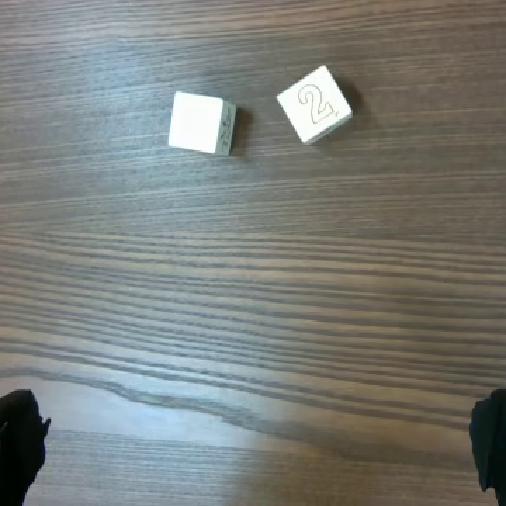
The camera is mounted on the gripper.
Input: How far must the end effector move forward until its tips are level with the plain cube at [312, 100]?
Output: 0.18 metres.
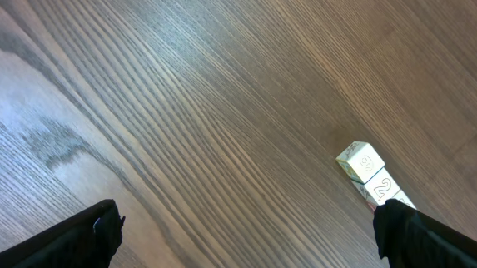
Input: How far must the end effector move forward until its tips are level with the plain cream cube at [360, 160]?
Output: 0.15 metres.
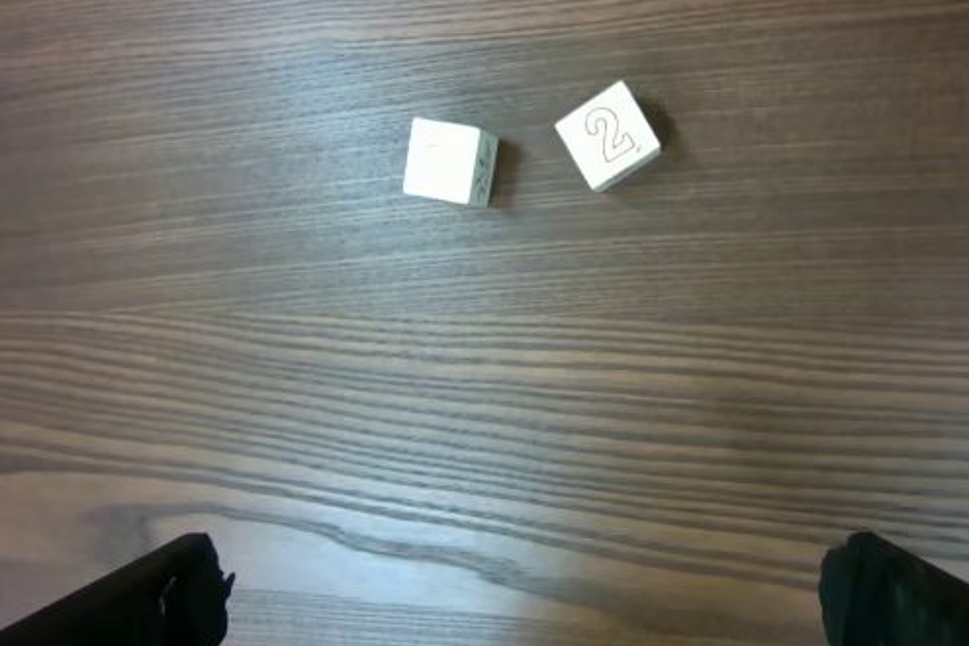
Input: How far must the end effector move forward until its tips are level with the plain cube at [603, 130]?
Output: 0.18 metres.
